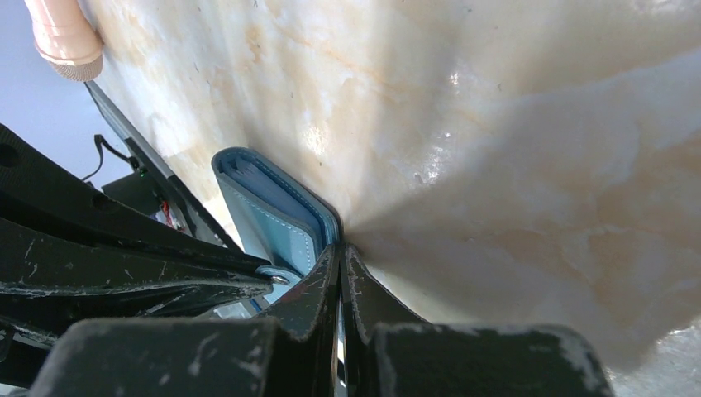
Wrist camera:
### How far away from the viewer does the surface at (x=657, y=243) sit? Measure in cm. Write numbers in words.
Six centimetres

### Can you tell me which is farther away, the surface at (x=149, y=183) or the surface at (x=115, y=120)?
The surface at (x=115, y=120)

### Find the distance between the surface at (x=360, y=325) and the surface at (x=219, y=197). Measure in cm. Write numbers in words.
Twenty-four centimetres

